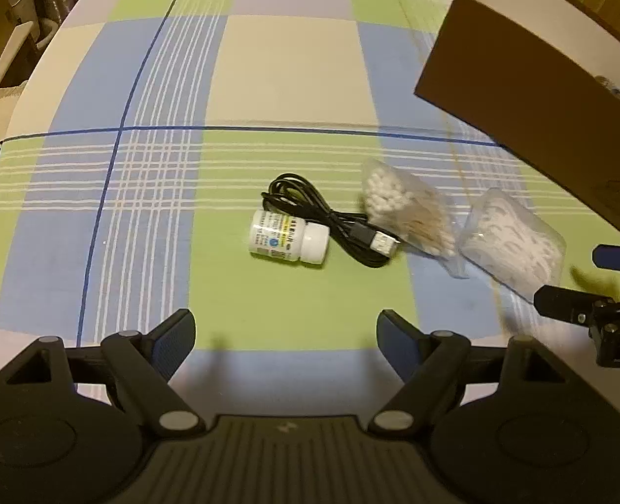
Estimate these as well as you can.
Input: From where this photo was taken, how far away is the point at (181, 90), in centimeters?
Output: Around 28.7 cm.
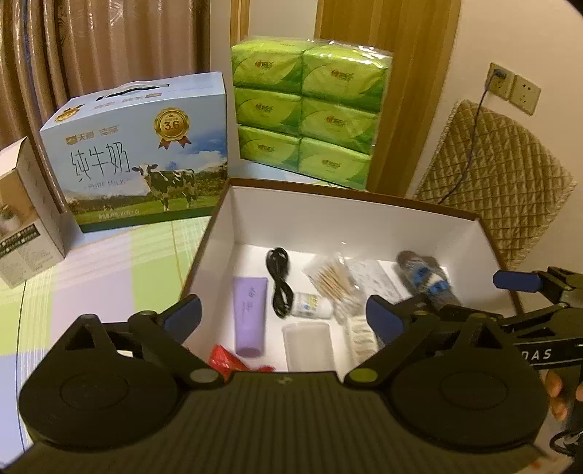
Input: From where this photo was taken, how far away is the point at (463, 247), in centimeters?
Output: Around 33.5 cm.
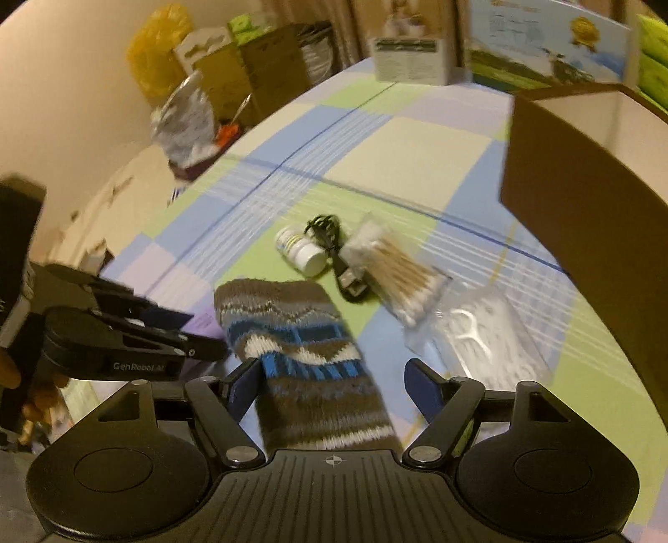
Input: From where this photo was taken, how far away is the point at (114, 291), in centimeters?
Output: Around 19.4 cm.
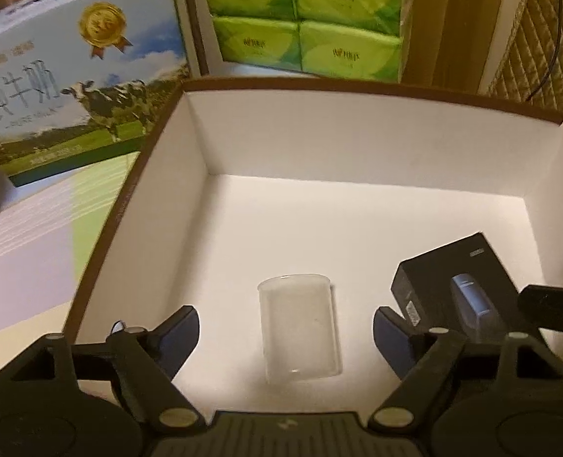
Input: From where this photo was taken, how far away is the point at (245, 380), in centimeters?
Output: Around 25.5 cm.
